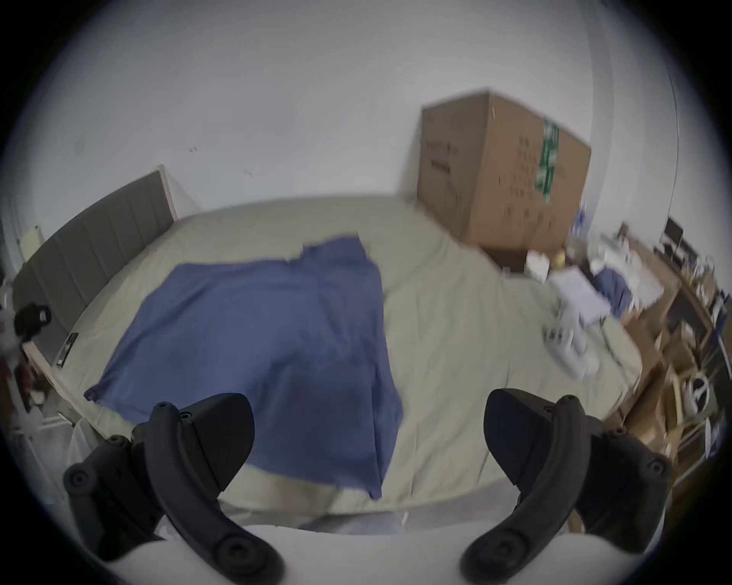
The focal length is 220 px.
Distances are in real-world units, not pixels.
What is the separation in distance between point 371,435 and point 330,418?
2.26 inches

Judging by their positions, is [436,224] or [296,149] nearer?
[436,224]

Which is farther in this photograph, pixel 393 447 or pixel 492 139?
pixel 492 139

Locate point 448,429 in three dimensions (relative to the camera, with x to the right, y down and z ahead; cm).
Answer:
(11.3, 18.6, 24.4)

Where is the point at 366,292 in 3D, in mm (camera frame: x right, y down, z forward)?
(3, -1, 432)

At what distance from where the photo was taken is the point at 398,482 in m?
0.193

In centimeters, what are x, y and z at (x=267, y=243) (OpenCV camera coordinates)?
(-30.2, -15.1, 61.2)

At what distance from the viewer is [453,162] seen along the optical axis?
648 millimetres

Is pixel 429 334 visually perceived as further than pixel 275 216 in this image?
No

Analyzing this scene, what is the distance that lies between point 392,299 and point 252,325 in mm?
277

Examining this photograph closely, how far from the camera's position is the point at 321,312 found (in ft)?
1.289

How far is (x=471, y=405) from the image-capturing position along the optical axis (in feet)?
0.885

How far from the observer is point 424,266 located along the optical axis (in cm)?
53.8

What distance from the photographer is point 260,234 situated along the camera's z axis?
66.6cm

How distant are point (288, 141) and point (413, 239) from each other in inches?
32.55

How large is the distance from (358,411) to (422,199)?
3.363 ft

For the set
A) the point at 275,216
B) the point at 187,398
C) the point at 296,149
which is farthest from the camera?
the point at 296,149

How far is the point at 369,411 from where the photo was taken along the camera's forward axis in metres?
0.257

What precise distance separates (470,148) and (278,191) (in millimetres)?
952

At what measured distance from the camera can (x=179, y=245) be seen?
0.639 meters

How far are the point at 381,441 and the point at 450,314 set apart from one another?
277 millimetres

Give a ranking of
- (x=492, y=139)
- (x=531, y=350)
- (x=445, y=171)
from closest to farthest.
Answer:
(x=531, y=350) < (x=492, y=139) < (x=445, y=171)

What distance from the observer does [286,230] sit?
0.694 meters
